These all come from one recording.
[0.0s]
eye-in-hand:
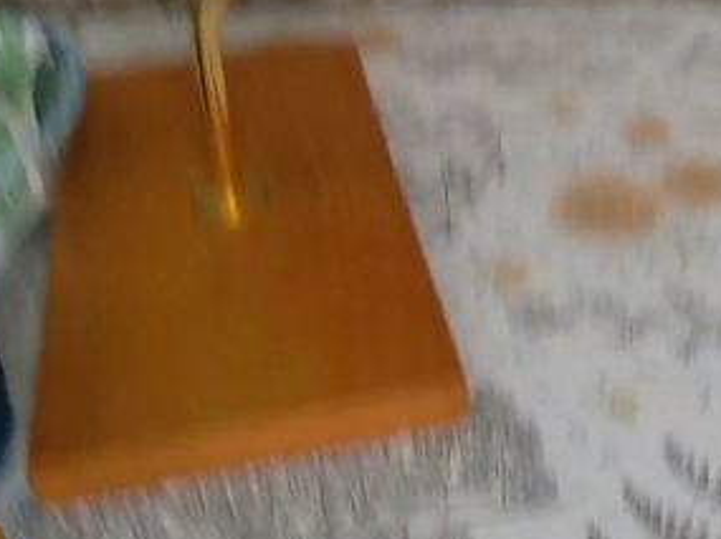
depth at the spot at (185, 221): 34.6cm
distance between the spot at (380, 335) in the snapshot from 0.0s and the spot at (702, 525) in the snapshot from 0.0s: 10.6cm
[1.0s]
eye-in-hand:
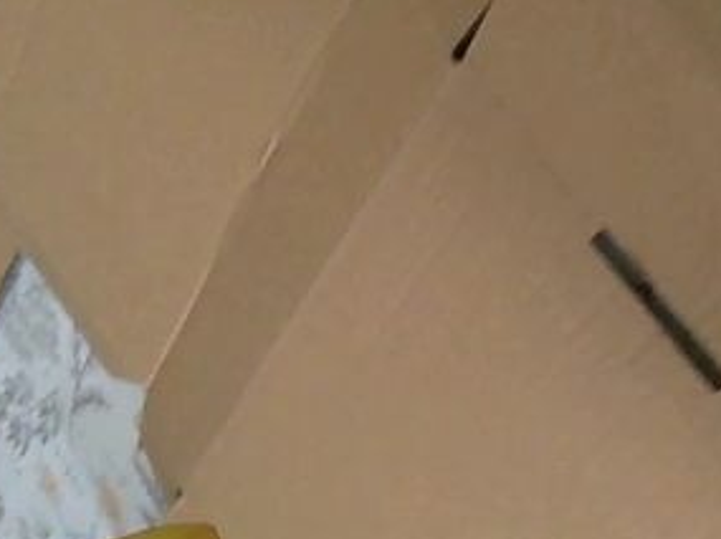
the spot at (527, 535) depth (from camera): 24.8cm
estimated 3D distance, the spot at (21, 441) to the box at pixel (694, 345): 37.3cm
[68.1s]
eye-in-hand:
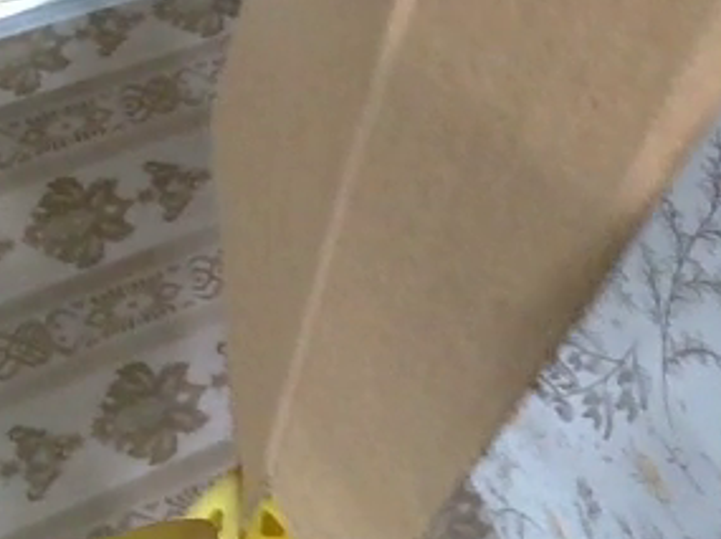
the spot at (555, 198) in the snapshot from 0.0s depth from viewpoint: 37.0cm
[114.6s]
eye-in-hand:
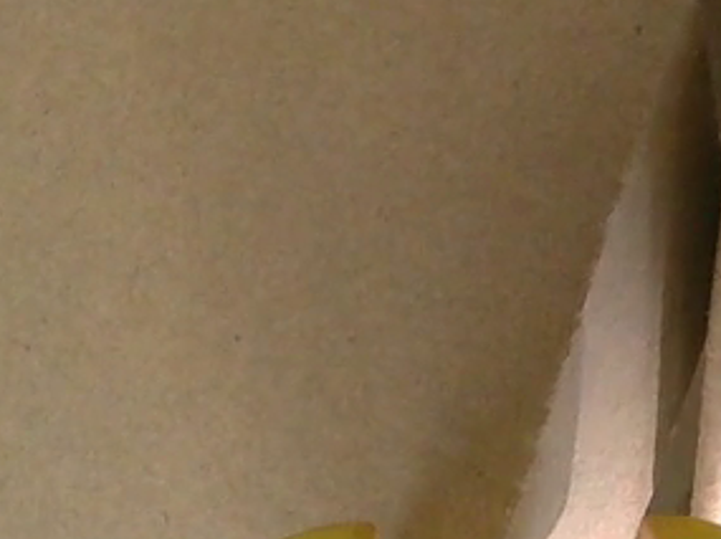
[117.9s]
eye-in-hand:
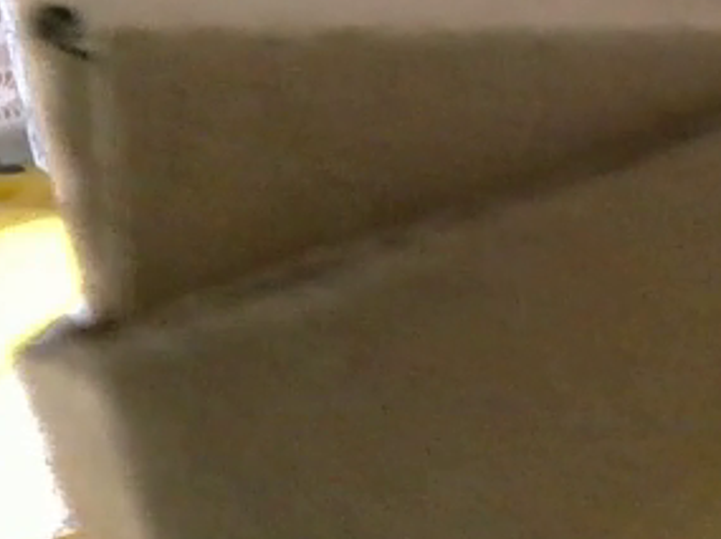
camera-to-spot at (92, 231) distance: 5.0cm
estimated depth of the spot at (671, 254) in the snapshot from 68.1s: 24.6cm
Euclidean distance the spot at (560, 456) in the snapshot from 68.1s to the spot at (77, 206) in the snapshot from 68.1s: 43.0cm
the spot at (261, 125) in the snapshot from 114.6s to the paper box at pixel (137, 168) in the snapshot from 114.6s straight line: 1.9cm
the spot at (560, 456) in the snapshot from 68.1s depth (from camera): 39.9cm
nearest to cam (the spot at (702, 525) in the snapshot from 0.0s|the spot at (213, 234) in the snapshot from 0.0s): The spot at (702, 525) in the snapshot from 0.0s
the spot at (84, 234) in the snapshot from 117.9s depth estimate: 5.1cm
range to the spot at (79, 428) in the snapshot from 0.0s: 28.3cm
